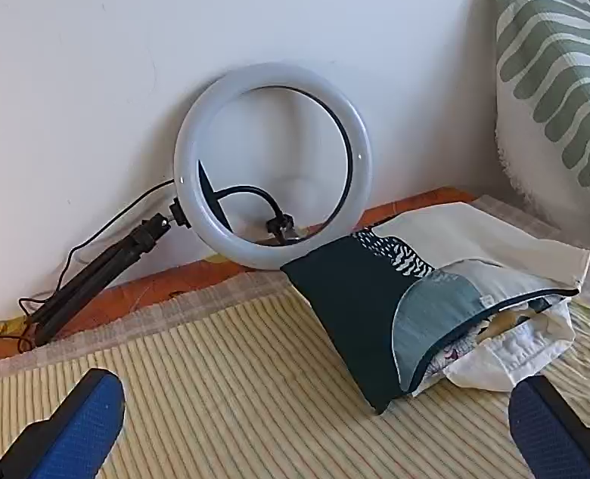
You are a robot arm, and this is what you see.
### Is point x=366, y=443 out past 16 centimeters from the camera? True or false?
true

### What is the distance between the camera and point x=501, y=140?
70.1 centimeters

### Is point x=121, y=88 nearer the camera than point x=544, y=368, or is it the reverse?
point x=544, y=368

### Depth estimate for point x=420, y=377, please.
33.4 centimeters

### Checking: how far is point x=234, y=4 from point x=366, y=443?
46.7 centimeters

